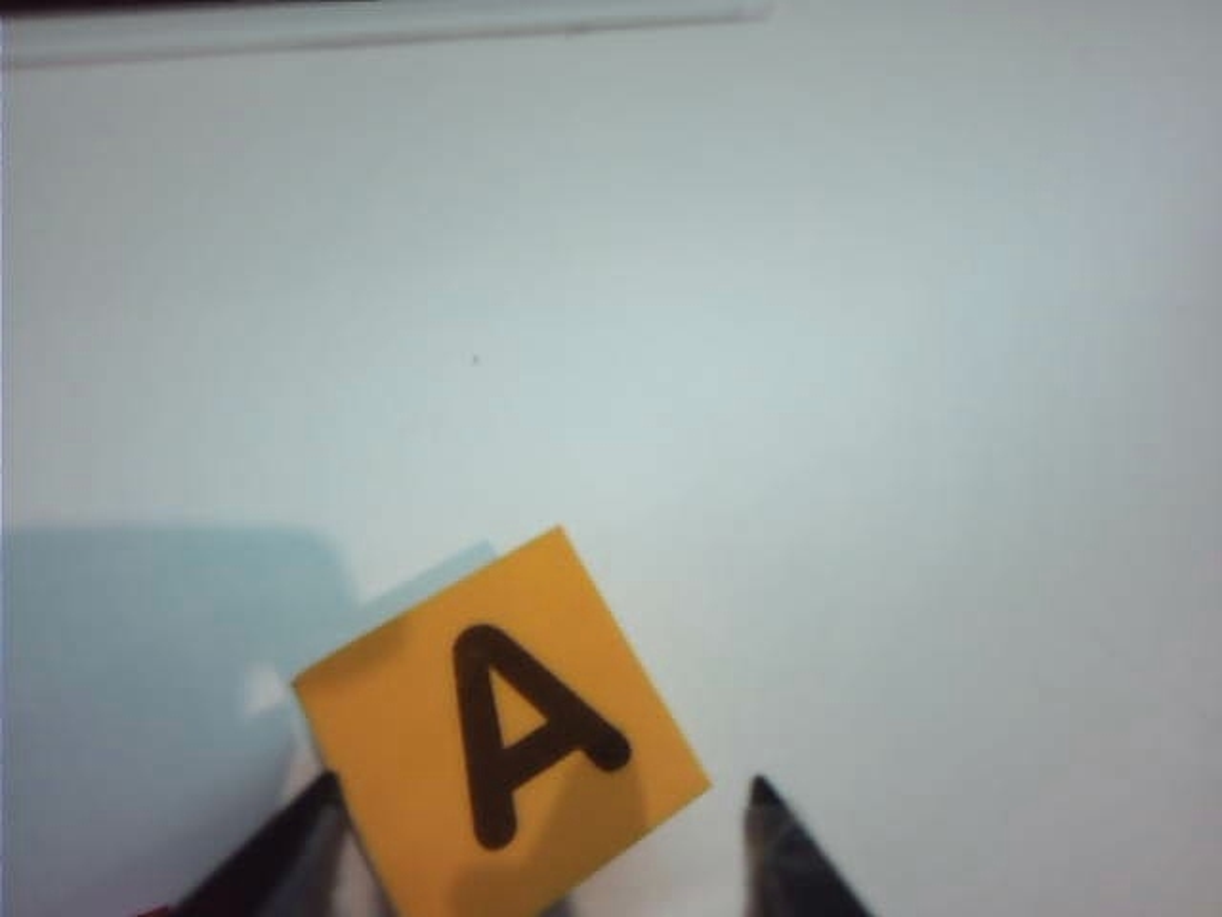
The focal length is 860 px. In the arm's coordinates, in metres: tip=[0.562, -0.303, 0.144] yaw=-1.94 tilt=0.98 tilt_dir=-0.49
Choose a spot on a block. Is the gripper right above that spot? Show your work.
Block: pixel (497, 736)
Where the gripper would land: (517, 828)
Gap right in the image ≈ -0.005 m
Gap up in the image ≈ 0.012 m
Image right, in the arm's axes = (cos(yaw), sin(yaw)) = (cos(-1.94), sin(-1.94)) = (-0.361, -0.933)
Image up, in the arm's axes = (-sin(yaw), cos(yaw)) = (0.933, -0.361)
Move = gap right × image right + gap up × image up = -0.005 × (-0.361, -0.933) + 0.012 × (0.933, -0.361) = (0.013, 0.000) m
New position = tip + move = (0.562, -0.303) + (0.013, 0.000) = (0.575, -0.303) m
Distance to move = √(0.013² + 0.000²) = 0.013 m
Lined up (within 0.02 m)? 0.013 < 0.02, so yes
